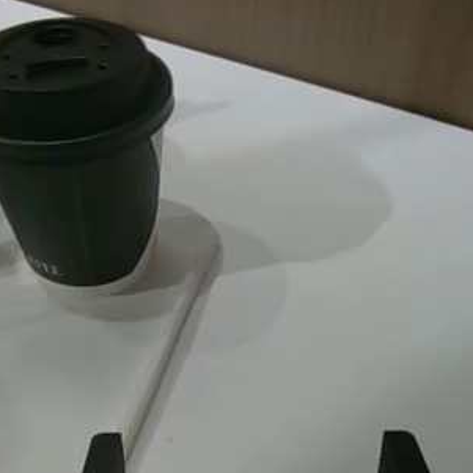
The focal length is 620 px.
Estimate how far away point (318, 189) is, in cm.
35.9
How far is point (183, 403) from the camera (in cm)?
27.0
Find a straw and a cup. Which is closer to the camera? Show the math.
Straw: pixel (167, 346), depth ≈ 28.8 cm
Cup: pixel (66, 165), depth ≈ 23.0 cm
Compare the depths: 23.0 < 28.8
Closer: cup
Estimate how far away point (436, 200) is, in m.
0.350
